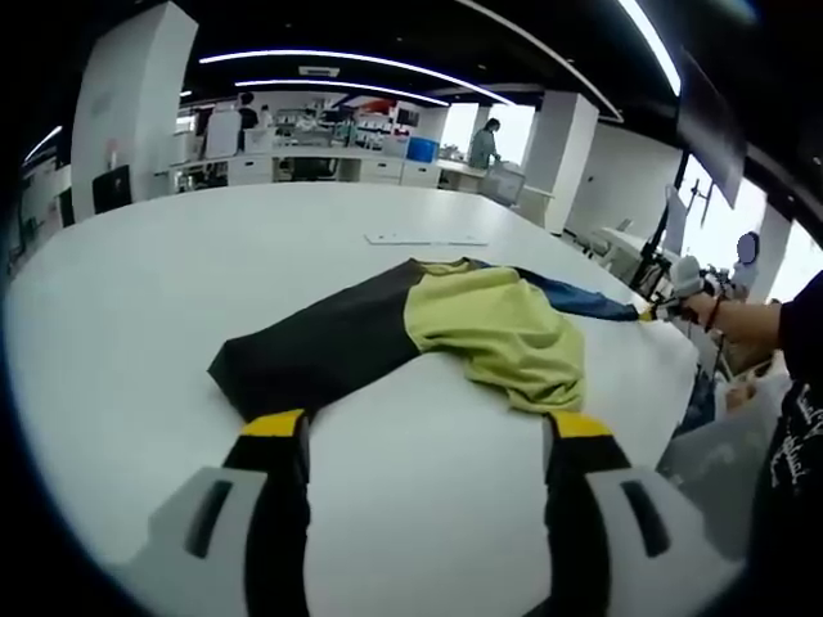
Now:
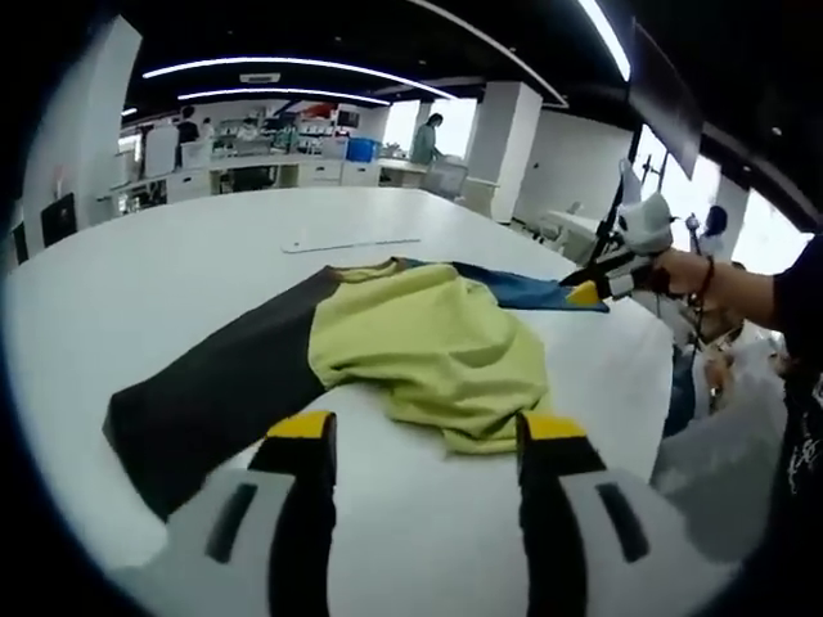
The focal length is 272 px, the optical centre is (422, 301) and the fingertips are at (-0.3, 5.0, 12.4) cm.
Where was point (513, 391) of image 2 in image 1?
[560, 369]
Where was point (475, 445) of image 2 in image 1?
[530, 405]
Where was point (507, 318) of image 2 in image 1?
[558, 317]
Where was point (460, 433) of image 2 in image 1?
[520, 394]
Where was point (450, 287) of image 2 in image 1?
[514, 287]
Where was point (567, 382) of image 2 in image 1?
[600, 374]
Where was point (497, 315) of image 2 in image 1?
[550, 314]
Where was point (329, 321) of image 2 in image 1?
[420, 303]
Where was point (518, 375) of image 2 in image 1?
[565, 359]
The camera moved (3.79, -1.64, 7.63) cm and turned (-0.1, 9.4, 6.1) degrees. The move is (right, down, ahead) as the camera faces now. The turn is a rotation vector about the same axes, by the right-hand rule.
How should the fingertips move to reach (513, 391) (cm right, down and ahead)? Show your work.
Same point in image 1: (560, 369)
Lens distortion: large, but it has little effect on this depth
Corrected for the turn = (560, 369) rotated by (0.1, -9.4, -6.1) degrees = (514, 352)
Shift in y = 352 - 391 = -39 px
Pixels from centre = 352 - 301 = 51 px
Depth = (focal length * move down - pixels from centre * move ahead) / shift = (272 * (-1.64) - 51 * 7.63) / (-39) = (-446.08 - 389.13) / (-39) = -835.21 / (-39) = 21.4 cm
Right of the camera ~ 7.8 cm
Down from the camera ~ 7.7 cm
From the fingertips = (right, down, depth) - fingertips = (7.8, 7.7, 21.4) - (-0.3, 5.0, 12.4) = (8.1, 2.7, 9.0) cm
Between the fingers? no
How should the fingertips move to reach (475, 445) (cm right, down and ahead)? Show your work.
Same point in image 1: (530, 405)
Lens distortion: too large to triangulate
Depth ~ 18.9 cm
Right of the camera ~ 4.1 cm
Down from the camera ~ 11.3 cm
From the fingertips = (right, down, depth) - fingertips = (4.1, 11.3, 18.9) - (-0.3, 5.0, 12.4) = (4.4, 6.3, 6.5) cm
Between the fingers? no
